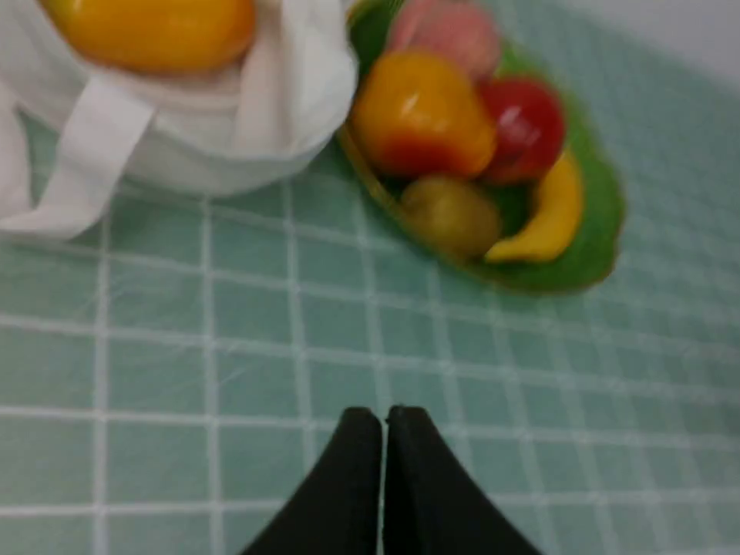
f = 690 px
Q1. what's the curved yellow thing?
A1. it looks like a small banana, maybe a toy one.

Q2. what is distance between the spot at pixel x=552, y=287 and the mango seen at x=154, y=30
I need it in inches.
A2. Around 11.0 in.

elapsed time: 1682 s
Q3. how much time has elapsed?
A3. 1682 s

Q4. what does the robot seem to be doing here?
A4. it looks like it's moving fruit between a white bag and a green bowl.

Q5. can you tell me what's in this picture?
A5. a dark gripper points over a green and white checked surface, with a green dish of fruit and a white bag with an orange-yellow fruit in it.

Q6. How much distance lies between the spot at pixel x=465, y=263 and the spot at pixel x=725, y=189, point to point? I need it in inches.
A6. The distance is about 20.1 in.

Q7. the depth at the spot at pixel x=631, y=283? I need it in inches.
A7. About 22.9 in from the camera.

